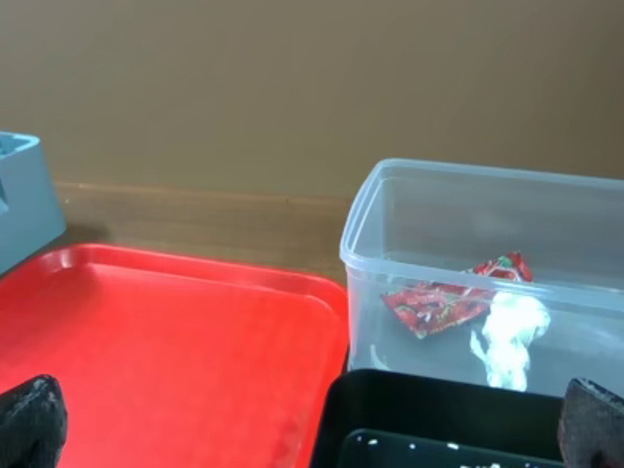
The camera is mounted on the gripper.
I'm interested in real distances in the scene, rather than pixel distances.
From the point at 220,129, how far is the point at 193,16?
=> 12.9 centimeters
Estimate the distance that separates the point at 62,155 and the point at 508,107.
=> 54.8 centimeters
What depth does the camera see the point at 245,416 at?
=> 33.2 centimeters
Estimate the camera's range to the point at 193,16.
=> 55.7 centimeters
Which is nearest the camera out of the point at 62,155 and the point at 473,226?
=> the point at 473,226
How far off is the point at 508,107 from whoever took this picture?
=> 55.4 centimeters
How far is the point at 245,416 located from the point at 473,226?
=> 25.1 centimeters
